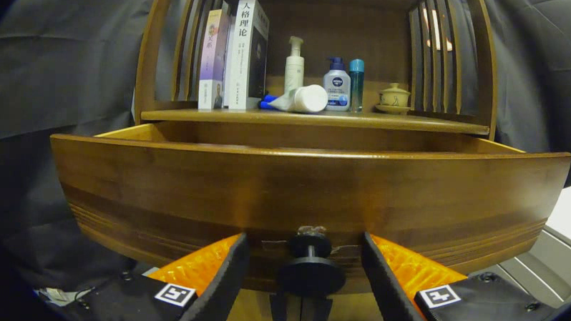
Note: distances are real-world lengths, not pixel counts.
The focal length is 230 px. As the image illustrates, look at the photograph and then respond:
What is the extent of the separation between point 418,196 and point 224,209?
120mm

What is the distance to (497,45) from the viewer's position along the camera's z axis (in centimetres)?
67.6

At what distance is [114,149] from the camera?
0.449 feet

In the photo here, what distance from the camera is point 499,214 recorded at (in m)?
0.126

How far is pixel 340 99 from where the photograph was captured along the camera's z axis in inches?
19.16

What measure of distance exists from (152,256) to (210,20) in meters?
0.476

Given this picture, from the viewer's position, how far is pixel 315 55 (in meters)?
0.575

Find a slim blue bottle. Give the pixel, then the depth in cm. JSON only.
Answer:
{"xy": [356, 85], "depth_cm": 49.3}

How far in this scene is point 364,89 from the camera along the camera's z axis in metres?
0.579

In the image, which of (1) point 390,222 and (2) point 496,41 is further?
(2) point 496,41

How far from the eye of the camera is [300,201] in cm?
13.3

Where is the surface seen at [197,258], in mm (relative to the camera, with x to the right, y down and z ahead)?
(-50, 62, 112)

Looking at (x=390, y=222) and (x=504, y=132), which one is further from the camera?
(x=504, y=132)

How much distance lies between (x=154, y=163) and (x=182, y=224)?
52 millimetres

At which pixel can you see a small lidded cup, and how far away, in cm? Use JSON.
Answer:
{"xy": [394, 97], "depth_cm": 47.6}

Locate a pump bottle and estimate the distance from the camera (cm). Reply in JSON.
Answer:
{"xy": [294, 65], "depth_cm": 49.0}

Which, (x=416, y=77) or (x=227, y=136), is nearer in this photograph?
(x=227, y=136)

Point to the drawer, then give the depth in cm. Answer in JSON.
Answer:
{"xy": [307, 194], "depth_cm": 13.1}

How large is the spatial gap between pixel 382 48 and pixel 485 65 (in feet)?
1.218

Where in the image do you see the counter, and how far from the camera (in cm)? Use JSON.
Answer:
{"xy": [314, 119], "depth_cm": 27.6}

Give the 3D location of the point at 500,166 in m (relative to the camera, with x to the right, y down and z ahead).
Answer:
(0.150, 0.009, 0.113)

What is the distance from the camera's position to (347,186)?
0.127m
